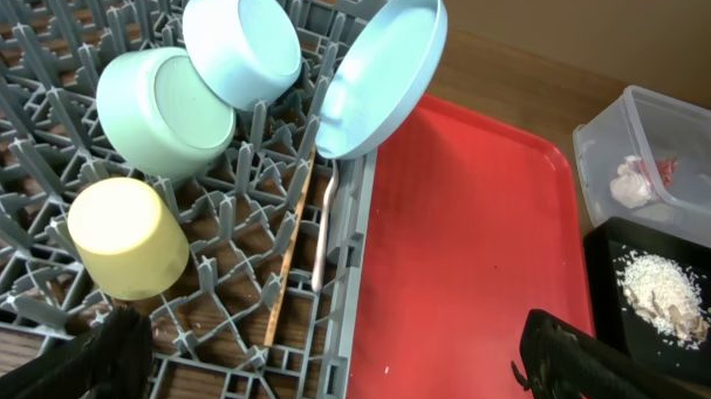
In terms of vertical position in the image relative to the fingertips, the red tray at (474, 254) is further up.
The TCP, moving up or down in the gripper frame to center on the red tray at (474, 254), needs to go 185 mm down.
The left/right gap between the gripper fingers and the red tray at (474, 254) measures 161 mm to the right.
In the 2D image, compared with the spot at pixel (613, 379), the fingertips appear higher.
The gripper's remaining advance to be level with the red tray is 299 mm.
